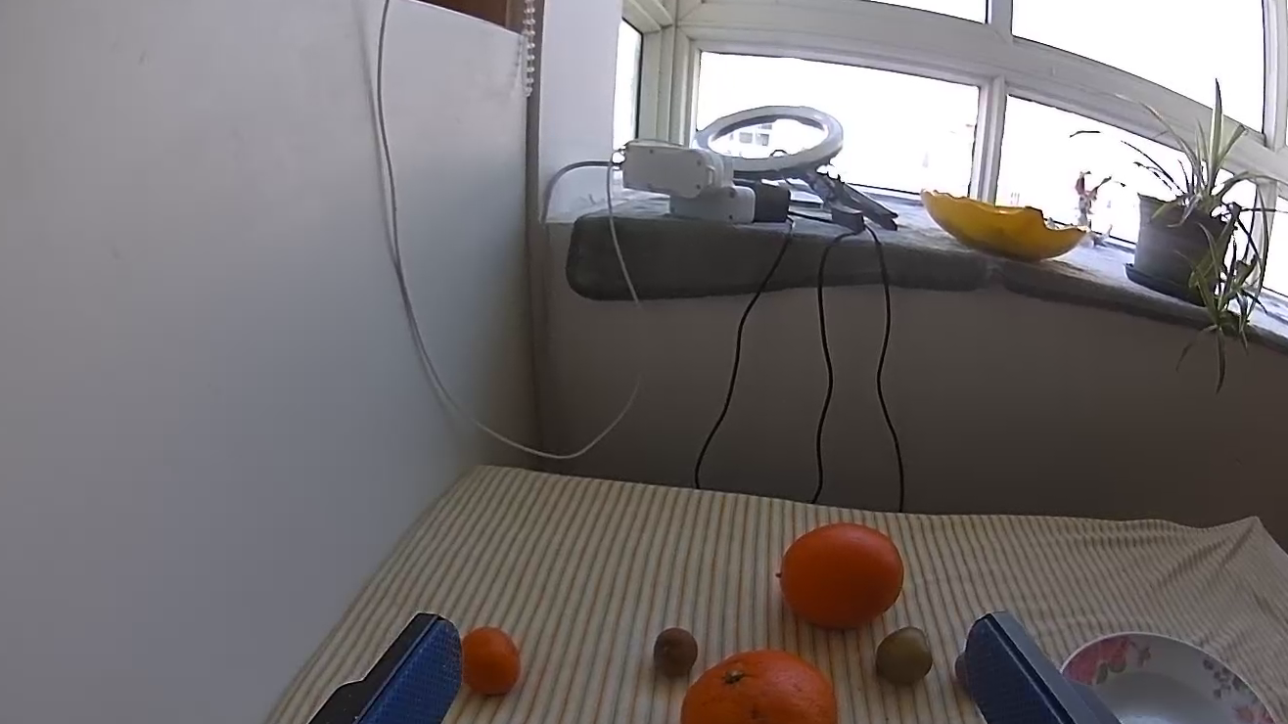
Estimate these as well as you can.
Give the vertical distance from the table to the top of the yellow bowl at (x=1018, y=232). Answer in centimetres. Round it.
24 cm

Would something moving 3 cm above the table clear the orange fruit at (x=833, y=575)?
no

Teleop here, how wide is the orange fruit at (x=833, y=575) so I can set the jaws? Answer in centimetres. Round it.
7 cm

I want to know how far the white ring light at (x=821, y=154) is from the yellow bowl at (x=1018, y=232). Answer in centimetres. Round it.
40 cm

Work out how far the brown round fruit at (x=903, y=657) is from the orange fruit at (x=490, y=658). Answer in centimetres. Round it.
22 cm

